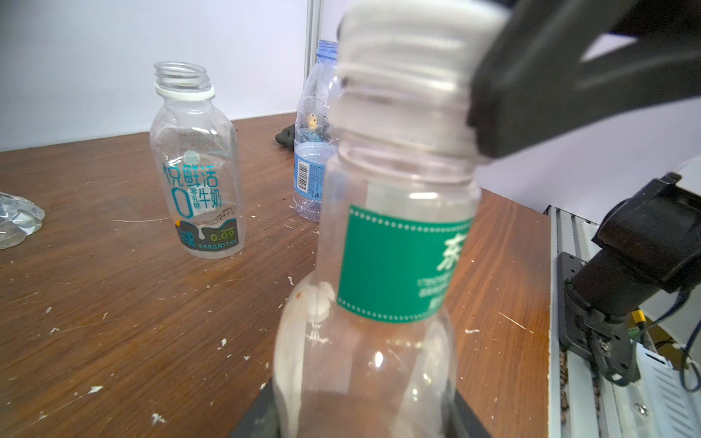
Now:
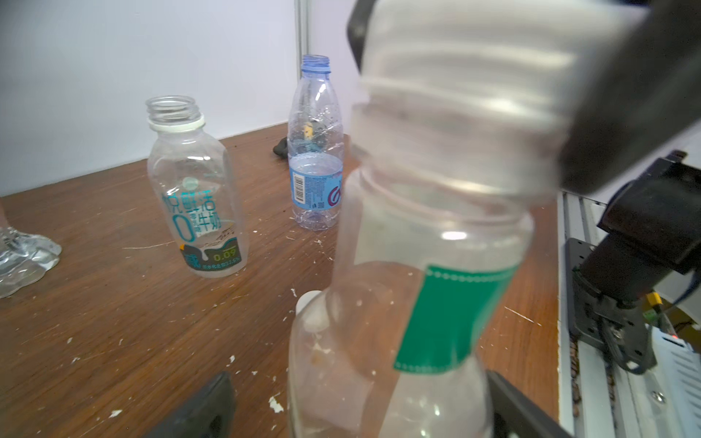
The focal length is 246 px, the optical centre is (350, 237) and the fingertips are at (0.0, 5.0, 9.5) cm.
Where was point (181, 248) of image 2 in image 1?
[177, 223]
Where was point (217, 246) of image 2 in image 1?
[215, 225]
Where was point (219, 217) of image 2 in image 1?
[220, 195]
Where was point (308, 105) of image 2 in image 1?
[319, 92]
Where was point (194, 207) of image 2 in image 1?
[196, 182]
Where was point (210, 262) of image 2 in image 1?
[206, 241]
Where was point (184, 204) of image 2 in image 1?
[186, 178]
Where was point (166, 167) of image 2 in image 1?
[170, 136]
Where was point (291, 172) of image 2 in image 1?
[296, 159]
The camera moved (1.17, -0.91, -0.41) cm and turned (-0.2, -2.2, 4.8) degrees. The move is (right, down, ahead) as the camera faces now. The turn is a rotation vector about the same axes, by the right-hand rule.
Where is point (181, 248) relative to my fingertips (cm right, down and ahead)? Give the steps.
Same point in image 1: (177, 223)
Lens distortion: small, but non-square pixels can throw off triangulation
Estimated depth ~ 25.1 cm
Right of the camera ~ -17.3 cm
Down from the camera ~ 0.9 cm
Offset = (right, down, depth) - fingertips = (-17.3, 0.9, 25.1) - (0.0, 5.0, 9.5) = (-17.3, -4.1, 15.6) cm
If I closed now, would that point be between the fingertips? no
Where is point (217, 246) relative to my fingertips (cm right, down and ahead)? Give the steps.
Same point in image 1: (215, 225)
Lens distortion: small, but non-square pixels can throw off triangulation
Estimated depth ~ 25.0 cm
Right of the camera = (x - centre x) * depth / focal length = (217 - 350) * 25.0 / 246 = -13.5 cm
Down from the camera = (y - centre y) * depth / focal length = (246 - 237) * 25.0 / 246 = 0.9 cm
Offset = (right, down, depth) - fingertips = (-13.5, 0.9, 25.0) - (0.0, 5.0, 9.5) = (-13.5, -4.1, 15.5) cm
If I closed now, would that point be between the fingertips? no
